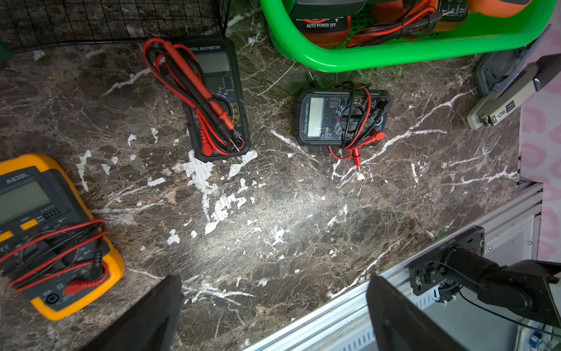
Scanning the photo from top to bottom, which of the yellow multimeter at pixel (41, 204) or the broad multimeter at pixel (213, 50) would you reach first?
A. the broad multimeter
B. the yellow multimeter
A
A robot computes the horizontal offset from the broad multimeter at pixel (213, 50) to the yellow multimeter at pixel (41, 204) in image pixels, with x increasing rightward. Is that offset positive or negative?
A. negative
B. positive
A
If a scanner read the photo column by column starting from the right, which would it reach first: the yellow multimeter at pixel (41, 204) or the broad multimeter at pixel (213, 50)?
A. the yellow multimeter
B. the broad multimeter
B
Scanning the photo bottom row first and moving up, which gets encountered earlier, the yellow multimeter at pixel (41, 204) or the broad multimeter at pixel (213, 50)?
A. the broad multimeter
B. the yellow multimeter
B
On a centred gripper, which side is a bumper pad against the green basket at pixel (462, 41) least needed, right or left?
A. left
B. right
A
